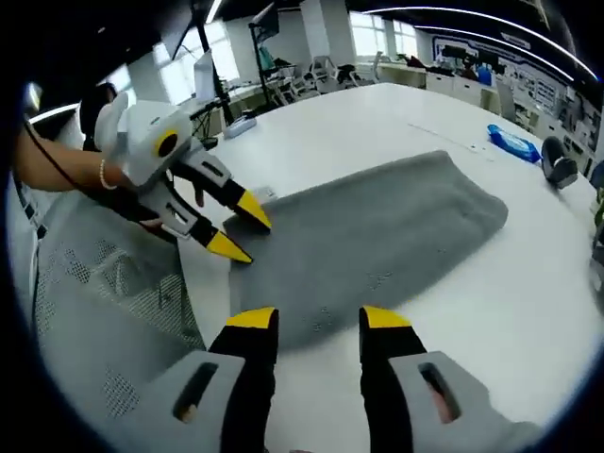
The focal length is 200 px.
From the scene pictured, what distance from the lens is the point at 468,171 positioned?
0.273 metres

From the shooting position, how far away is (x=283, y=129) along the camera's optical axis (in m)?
0.511

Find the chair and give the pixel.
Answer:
[104, 274]

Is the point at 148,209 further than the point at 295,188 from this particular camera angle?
No

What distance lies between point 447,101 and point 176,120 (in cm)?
98.1

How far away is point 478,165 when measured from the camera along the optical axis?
281 millimetres

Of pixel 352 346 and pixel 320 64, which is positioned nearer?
pixel 352 346

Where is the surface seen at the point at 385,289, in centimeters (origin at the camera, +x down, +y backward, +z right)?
(6.3, -16.7, 6.7)

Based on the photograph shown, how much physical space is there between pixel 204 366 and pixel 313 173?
1.018 ft

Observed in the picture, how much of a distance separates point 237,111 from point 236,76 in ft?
6.418

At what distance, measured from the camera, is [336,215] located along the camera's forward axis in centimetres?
23.3

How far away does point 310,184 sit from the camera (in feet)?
1.004

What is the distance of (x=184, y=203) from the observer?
167 millimetres

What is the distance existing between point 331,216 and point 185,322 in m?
0.213

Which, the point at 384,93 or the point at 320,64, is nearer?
the point at 384,93

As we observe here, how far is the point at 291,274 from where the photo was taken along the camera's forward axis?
0.189m

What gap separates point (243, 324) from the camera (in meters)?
0.083

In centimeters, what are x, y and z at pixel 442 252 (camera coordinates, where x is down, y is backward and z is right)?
(3.4, -17.7, 13.7)
